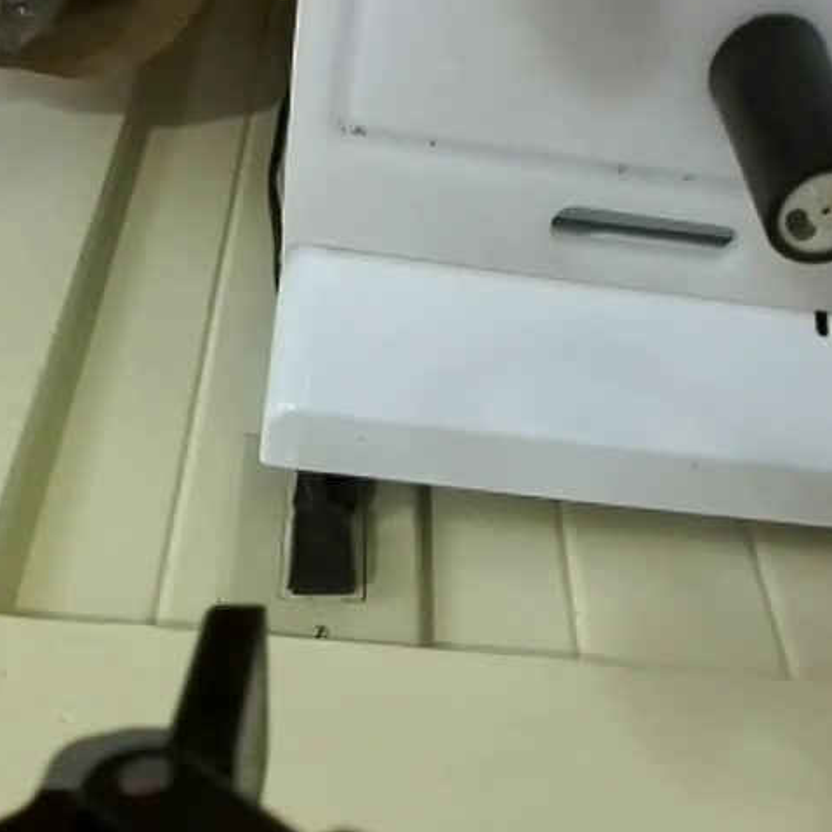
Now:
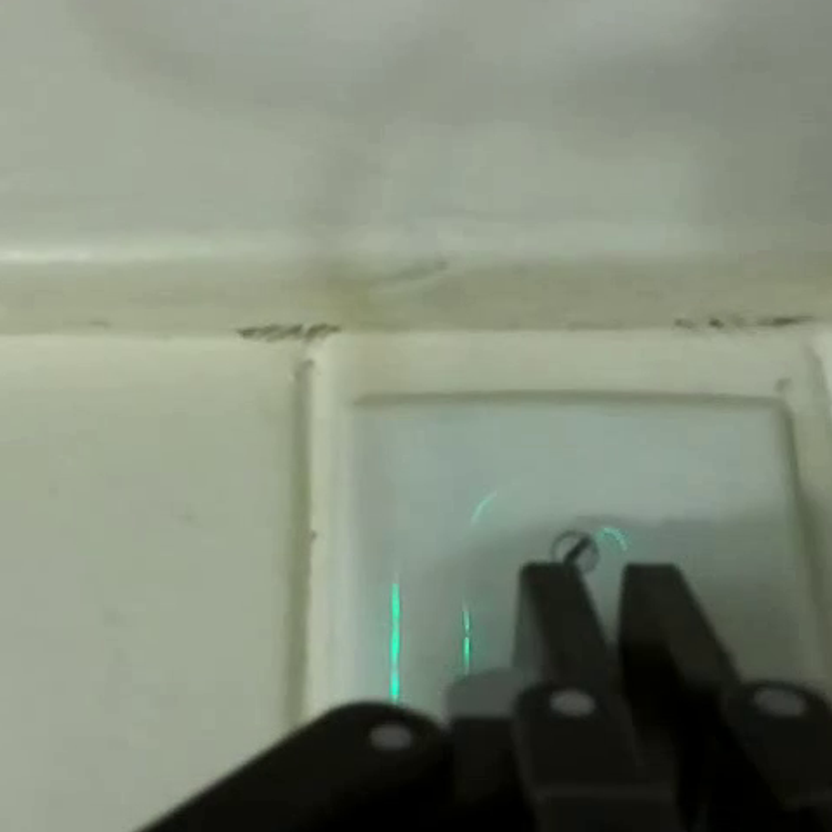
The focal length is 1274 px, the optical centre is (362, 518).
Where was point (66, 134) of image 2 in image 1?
hidden
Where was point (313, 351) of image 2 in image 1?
out of view
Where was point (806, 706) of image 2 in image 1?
on the gripper
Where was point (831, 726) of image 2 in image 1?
on the gripper
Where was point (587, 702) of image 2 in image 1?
on the gripper
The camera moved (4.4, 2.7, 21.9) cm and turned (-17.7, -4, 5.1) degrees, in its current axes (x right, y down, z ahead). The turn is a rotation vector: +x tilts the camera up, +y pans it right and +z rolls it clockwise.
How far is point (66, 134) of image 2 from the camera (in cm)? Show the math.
Same point in image 1: hidden, so can't triangulate
Depth by eye ≈ 21.0 cm
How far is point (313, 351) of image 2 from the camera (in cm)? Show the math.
Same point in image 1: out of view, so can't triangulate
Depth by eye ≈ 21.1 cm
